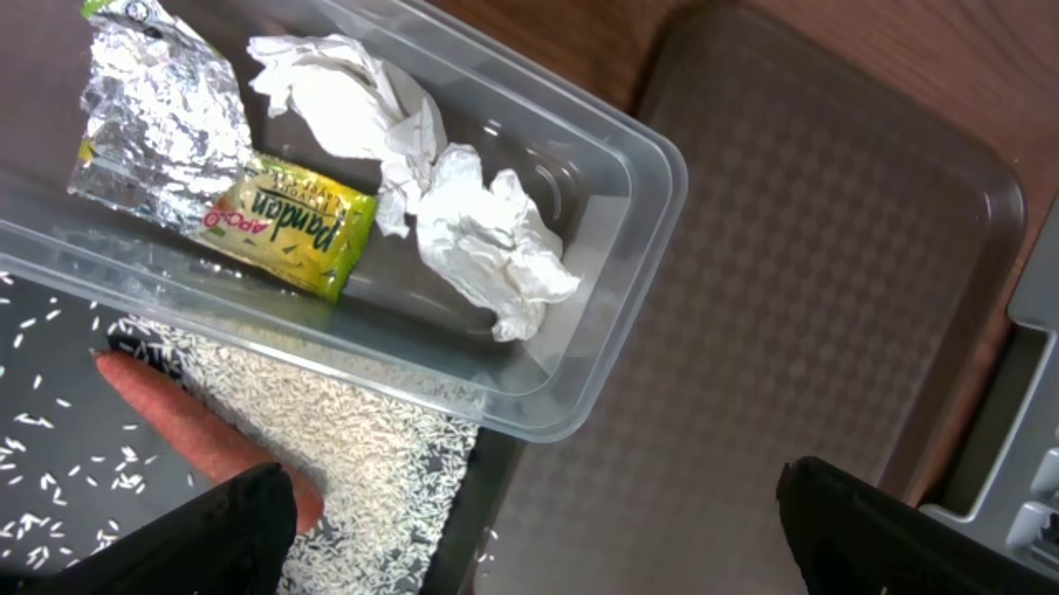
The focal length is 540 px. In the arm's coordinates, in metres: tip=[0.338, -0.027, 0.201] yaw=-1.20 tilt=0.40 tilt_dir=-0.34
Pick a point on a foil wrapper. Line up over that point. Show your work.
Foil wrapper: at (162, 156)
Spot straight below the gripper: (432, 302)
Gap right in the image ≈ -0.120 m
Gap up in the image ≈ 0.073 m
Image right, in the arm's axes = (cos(yaw), sin(yaw)) = (cos(-1.20), sin(-1.20)) = (0.362, -0.932)
Image up, in the arm's axes = (-sin(yaw), cos(yaw)) = (0.932, 0.362)
Move = gap right * image right + gap up * image up = -0.120 * (0.362, -0.932) + 0.073 * (0.932, 0.362) = (0.025, 0.138) m
Goal = tip + move = (0.338, -0.027) + (0.025, 0.138) = (0.363, 0.111) m
Length of the move = sqrt(0.025^2 + 0.138^2) = 0.140 m
Lined up already (within 0.02 m)? 0.140 >= 0.02, so no
